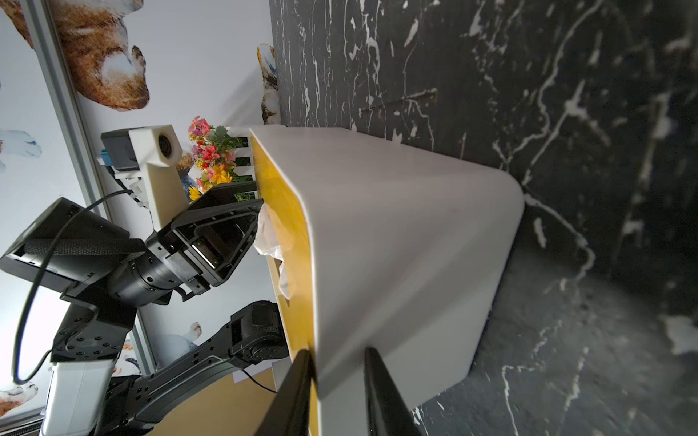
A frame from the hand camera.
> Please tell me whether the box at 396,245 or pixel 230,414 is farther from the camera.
pixel 230,414
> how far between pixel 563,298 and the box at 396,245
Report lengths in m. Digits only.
0.073
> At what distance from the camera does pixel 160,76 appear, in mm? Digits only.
535
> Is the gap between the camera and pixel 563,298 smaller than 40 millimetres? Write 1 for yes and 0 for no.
0
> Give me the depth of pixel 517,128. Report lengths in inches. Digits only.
4.0
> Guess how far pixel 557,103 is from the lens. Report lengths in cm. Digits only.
8.8
